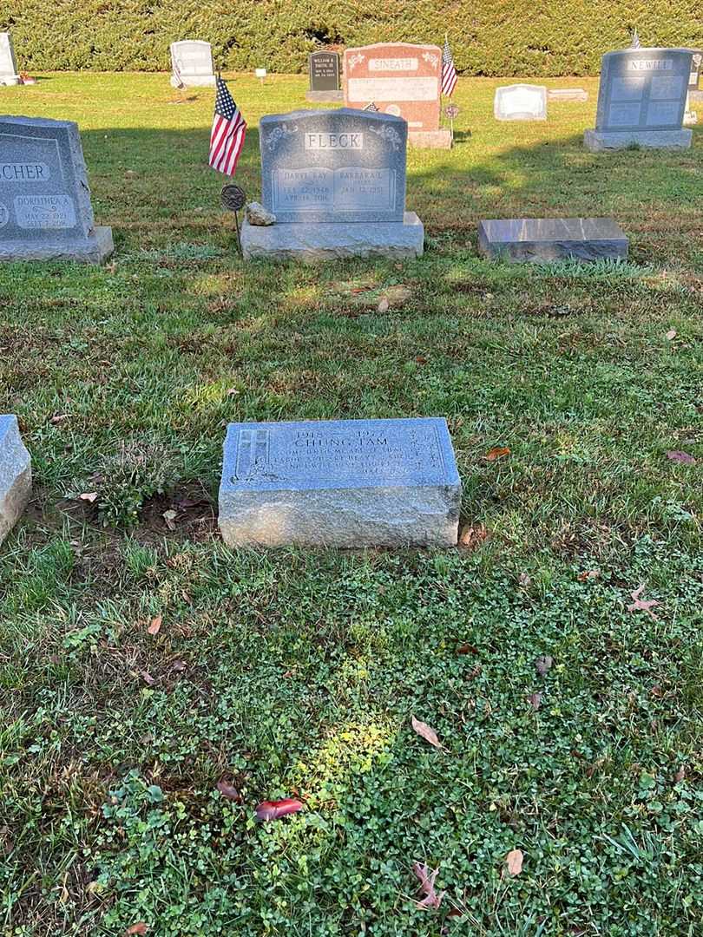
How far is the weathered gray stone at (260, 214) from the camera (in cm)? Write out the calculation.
Endpoints: (245, 216), (275, 216)
True size ≈ 28.2 cm
Size in pixels = 275 - 245 = 30 px
Focal length ≈ 740 px
Distance = focal length × true size / size in pixels = 740 × 28.2 / 30 = 695.6 cm
